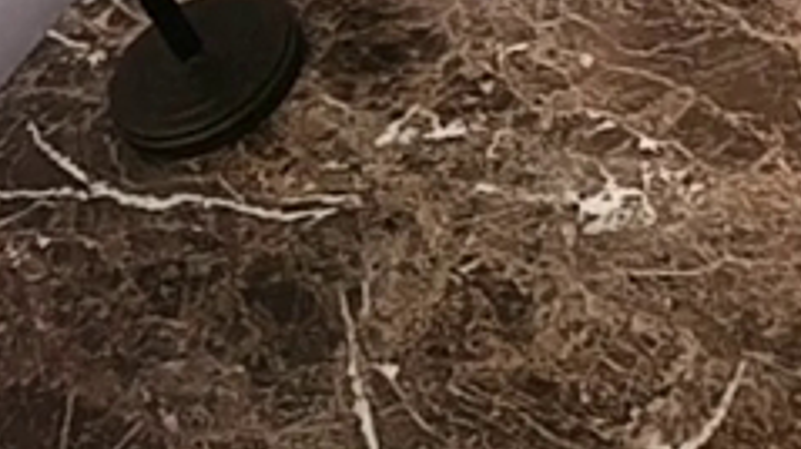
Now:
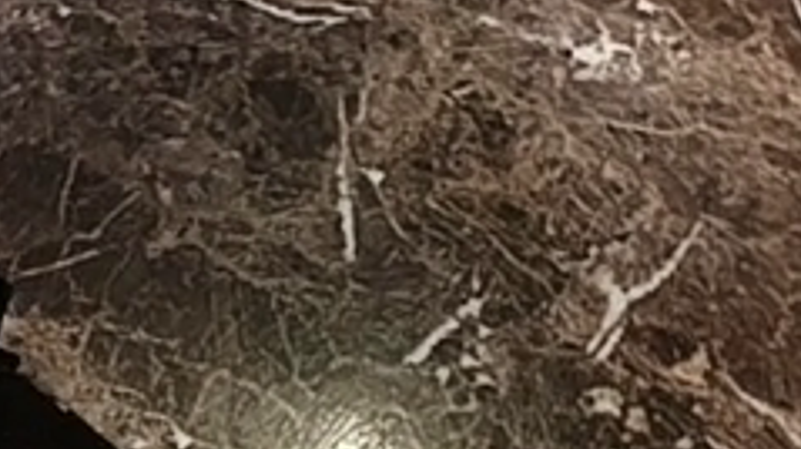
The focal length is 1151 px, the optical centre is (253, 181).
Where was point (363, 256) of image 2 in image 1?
out of view
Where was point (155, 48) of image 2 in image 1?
[141, 268]
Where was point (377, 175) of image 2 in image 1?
[391, 370]
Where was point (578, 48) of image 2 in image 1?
[584, 200]
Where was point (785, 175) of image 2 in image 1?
out of view
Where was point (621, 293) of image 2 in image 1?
out of view
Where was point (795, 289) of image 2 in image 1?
out of view
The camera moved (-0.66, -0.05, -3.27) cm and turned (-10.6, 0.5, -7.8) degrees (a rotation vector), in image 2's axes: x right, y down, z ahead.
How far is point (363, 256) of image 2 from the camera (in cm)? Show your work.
Match in image 1: out of view, so can't triangulate
Depth by eye ≈ 47.6 cm
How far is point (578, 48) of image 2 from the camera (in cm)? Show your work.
Match in image 1: (584, 200)
Lens distortion: too large to triangulate
Depth by eye ≈ 49.2 cm
